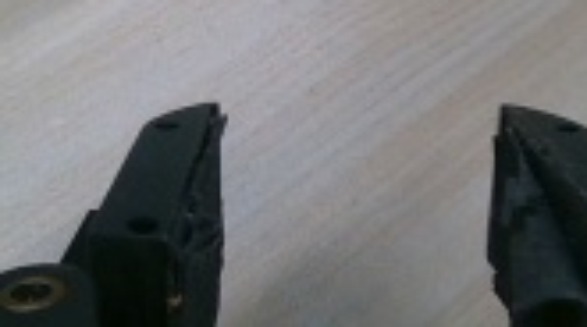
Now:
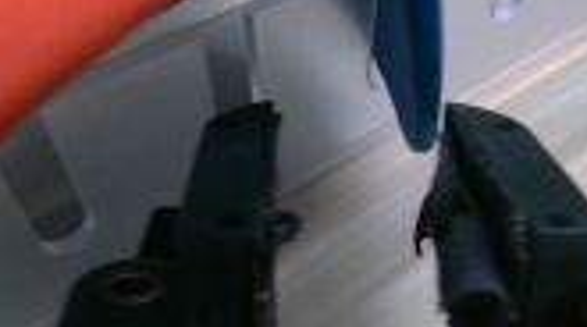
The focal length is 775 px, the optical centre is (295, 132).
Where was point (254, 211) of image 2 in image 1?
on the gripper
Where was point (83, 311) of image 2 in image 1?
on the gripper
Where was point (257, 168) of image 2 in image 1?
on the gripper
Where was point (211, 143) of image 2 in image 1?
on the gripper
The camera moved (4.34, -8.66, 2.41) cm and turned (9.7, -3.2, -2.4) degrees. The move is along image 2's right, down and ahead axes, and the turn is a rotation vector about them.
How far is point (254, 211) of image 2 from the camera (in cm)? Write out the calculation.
Match in image 1: it moves with the camera, so can't triangulate
Depth by eye ≈ 8.2 cm
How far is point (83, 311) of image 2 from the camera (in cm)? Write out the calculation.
Match in image 1: it moves with the camera, so can't triangulate
Depth by eye ≈ 6.8 cm
